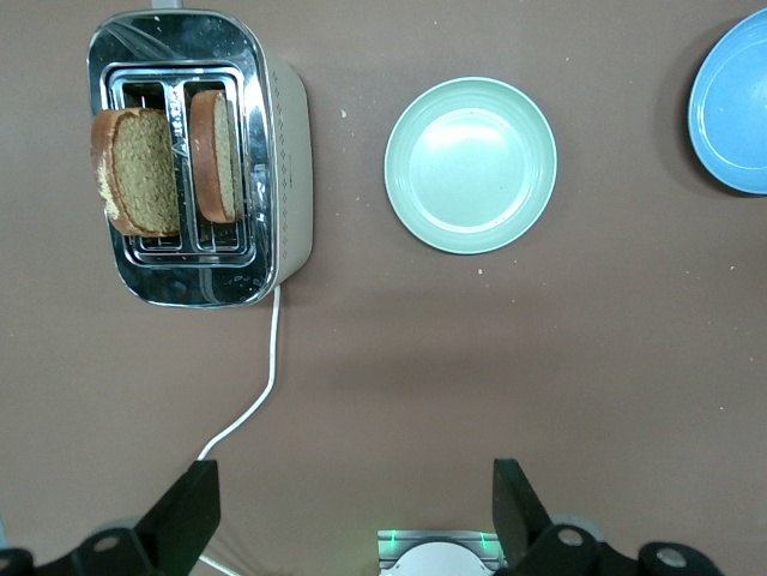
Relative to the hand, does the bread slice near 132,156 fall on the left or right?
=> Confirmed: left.
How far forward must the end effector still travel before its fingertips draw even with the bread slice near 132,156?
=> Roughly 21.9 centimeters ahead of the tips.
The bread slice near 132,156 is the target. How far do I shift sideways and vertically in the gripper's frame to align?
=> Move the gripper 19.4 centimeters to the left and 15.3 centimeters up.
